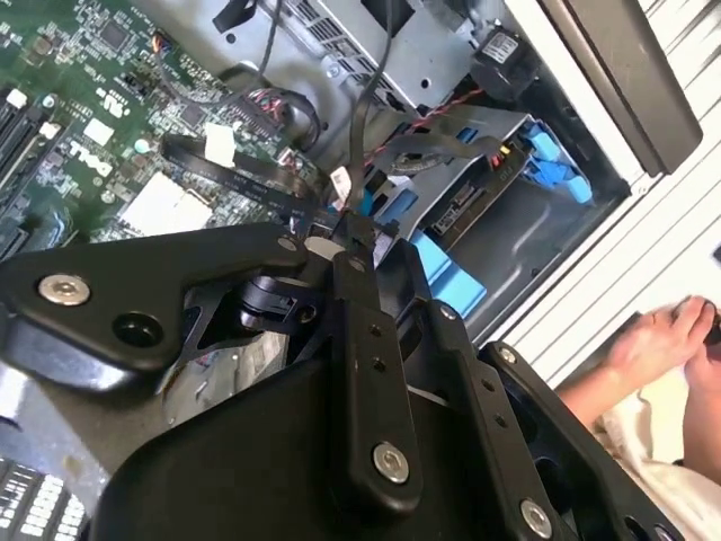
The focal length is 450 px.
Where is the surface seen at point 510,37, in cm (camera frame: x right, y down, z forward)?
(7.0, -10.7, 20.3)

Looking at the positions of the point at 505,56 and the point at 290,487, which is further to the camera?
the point at 505,56

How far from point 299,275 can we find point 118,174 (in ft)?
0.783

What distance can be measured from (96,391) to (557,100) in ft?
0.714

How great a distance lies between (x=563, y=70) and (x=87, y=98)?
26.5 cm

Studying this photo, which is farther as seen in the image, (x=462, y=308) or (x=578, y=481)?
(x=462, y=308)

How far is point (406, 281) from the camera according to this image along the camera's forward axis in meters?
0.135

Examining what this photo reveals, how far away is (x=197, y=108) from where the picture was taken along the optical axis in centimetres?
28.6

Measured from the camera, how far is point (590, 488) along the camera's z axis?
0.085 metres

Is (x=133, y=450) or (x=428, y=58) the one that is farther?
(x=428, y=58)

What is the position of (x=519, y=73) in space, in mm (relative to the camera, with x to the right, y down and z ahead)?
(74, -91, 205)

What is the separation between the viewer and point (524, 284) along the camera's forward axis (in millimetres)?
241

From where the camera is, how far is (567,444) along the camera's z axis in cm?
9.3

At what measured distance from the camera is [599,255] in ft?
1.487

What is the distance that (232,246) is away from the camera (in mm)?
98

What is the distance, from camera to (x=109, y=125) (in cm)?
27.7

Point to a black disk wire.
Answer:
(357,138)

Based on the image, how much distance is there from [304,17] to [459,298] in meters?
0.190
